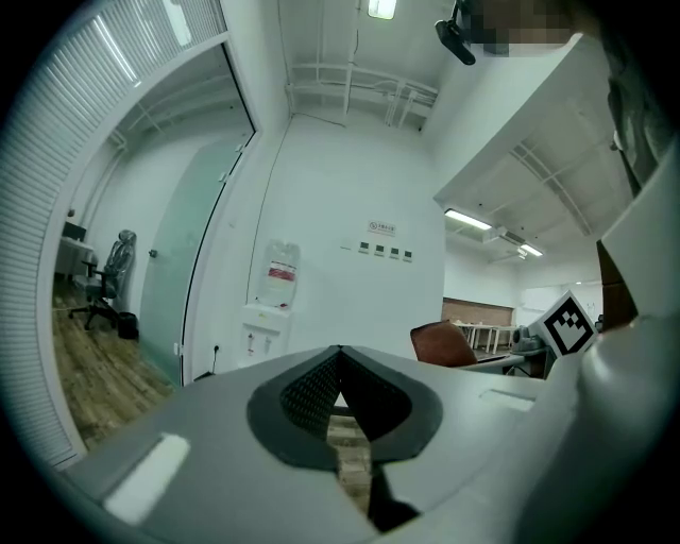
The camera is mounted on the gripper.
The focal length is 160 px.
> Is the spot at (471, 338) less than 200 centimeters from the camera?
No
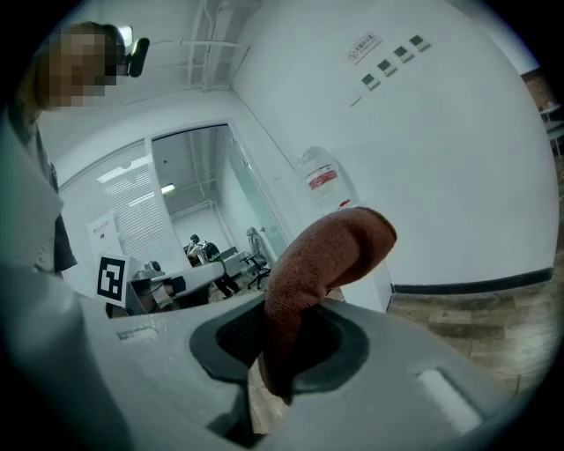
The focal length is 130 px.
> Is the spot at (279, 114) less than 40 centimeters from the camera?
No
